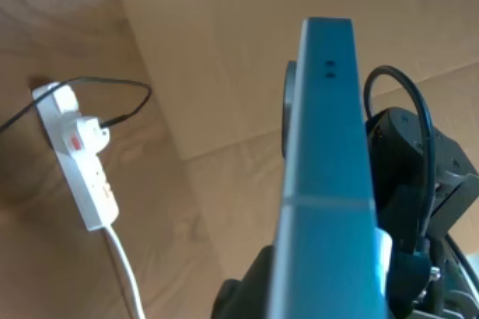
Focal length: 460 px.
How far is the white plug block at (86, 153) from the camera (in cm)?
63.9
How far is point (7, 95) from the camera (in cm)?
54.9
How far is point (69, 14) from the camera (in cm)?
76.3
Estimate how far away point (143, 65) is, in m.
1.028
